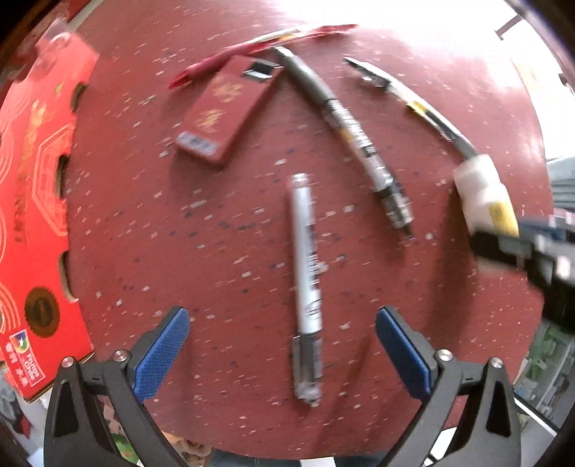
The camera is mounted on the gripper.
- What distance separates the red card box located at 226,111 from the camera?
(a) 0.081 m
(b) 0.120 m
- b
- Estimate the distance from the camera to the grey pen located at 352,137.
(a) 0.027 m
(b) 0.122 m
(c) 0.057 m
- b
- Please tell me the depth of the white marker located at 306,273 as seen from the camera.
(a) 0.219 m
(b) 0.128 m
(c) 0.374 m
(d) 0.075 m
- b
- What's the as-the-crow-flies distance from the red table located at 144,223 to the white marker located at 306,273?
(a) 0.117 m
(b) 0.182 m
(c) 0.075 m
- a
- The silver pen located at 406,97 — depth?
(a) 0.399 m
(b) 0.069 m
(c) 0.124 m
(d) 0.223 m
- c
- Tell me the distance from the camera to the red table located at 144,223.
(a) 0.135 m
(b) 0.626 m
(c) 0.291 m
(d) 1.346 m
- a
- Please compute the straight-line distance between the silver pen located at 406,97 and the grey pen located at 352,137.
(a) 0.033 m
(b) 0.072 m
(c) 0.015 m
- b
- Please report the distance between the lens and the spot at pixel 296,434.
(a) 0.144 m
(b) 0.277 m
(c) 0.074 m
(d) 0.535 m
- a
